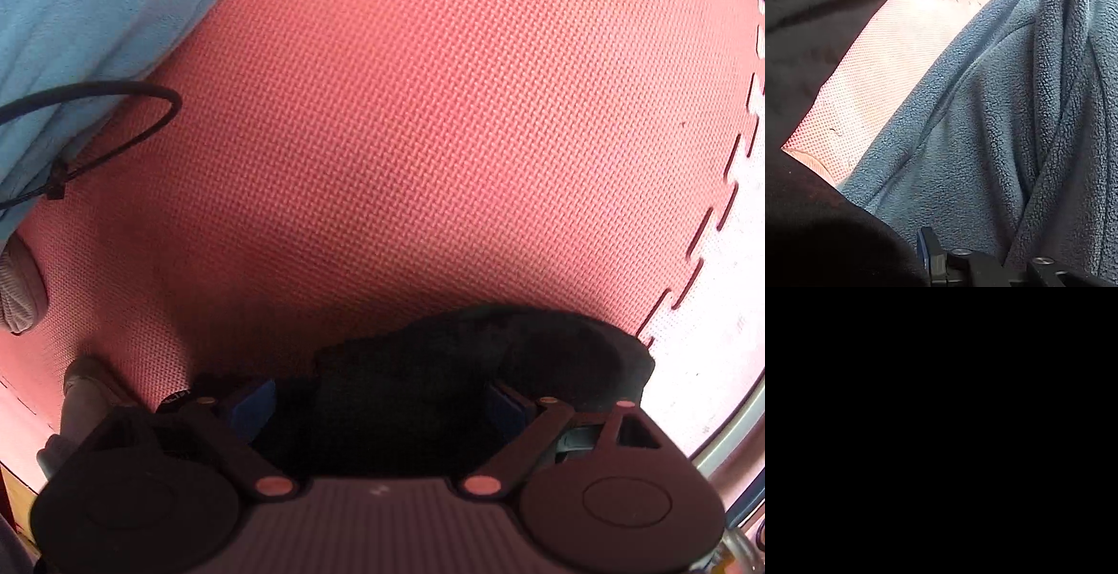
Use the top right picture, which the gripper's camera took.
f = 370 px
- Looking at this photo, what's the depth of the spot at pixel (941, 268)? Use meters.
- Roughly 0.102 m.
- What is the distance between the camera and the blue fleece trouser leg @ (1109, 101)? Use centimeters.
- Roughly 18.0 cm from the viewpoint.
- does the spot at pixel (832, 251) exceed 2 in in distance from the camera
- Yes.
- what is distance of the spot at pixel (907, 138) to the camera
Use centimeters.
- Around 24.7 cm.
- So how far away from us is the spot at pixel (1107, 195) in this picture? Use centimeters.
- I'd estimate 17.7 cm.
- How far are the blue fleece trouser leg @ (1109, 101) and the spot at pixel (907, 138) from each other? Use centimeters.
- It's about 13.0 cm.
